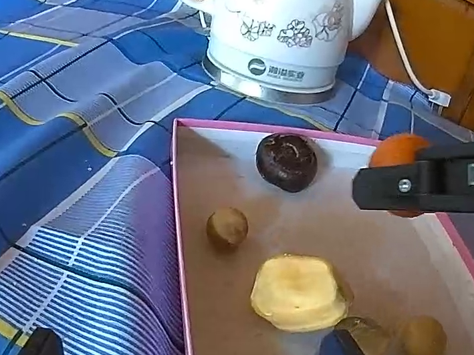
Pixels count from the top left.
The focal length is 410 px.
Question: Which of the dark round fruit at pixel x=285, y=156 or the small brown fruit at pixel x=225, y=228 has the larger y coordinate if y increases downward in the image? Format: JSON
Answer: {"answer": "the small brown fruit"}

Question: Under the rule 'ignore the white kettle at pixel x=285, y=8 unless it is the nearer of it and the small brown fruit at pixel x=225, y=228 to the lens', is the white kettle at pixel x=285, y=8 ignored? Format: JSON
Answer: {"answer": "yes"}

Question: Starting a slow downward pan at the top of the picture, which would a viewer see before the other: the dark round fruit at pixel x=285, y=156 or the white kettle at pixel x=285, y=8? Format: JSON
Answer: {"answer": "the white kettle"}

